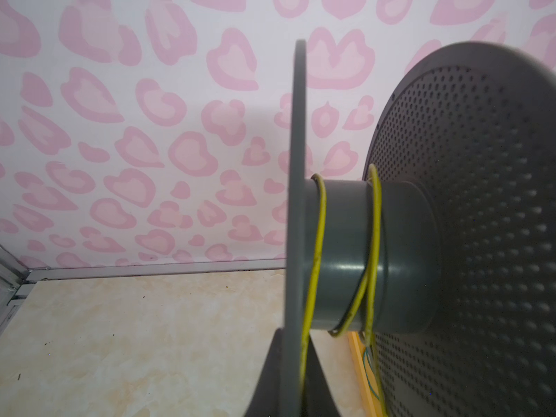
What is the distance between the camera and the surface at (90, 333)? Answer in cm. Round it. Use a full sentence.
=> The depth of the surface at (90, 333) is 42 centimetres.
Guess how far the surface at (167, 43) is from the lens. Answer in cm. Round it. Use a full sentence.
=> From where the picture was taken, the surface at (167, 43) is about 27 centimetres away.
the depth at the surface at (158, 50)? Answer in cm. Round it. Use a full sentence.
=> The depth at the surface at (158, 50) is 27 centimetres.
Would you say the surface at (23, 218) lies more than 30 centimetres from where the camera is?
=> yes
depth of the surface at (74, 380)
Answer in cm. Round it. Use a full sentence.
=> The depth of the surface at (74, 380) is 38 centimetres.
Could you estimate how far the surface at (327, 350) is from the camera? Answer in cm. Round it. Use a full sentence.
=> The surface at (327, 350) sits 40 centimetres from the camera.
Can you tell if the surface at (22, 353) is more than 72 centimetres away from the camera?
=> no
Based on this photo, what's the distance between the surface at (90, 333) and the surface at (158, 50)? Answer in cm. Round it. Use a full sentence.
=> Measured in 3D, the distance from the surface at (90, 333) to the surface at (158, 50) is 44 centimetres.
